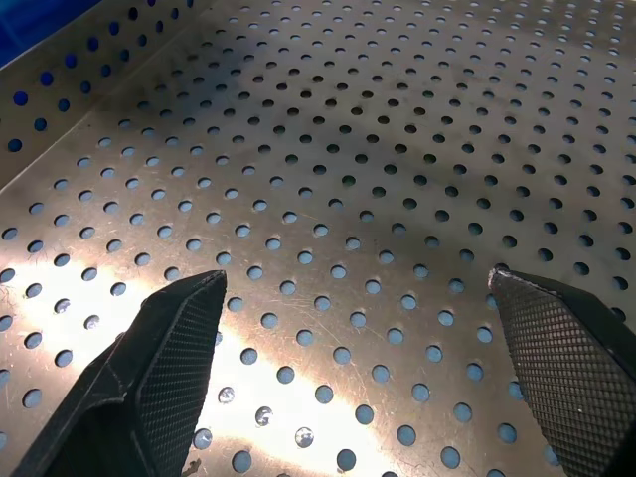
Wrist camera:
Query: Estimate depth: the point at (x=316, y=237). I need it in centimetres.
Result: 17.8
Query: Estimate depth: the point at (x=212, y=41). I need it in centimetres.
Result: 25.5
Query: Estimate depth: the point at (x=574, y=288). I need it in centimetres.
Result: 8.0
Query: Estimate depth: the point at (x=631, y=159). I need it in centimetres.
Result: 20.9
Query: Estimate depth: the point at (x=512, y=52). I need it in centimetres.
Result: 25.7
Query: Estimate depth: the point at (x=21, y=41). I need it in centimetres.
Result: 17.2
